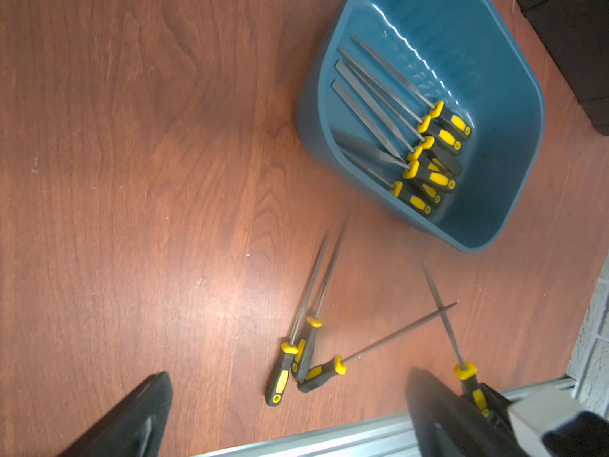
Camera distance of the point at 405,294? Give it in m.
0.332
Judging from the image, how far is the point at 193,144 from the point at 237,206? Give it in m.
0.058
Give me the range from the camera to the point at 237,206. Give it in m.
0.222
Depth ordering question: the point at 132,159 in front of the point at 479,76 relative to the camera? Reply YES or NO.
YES.
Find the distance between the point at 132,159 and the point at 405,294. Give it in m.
0.322
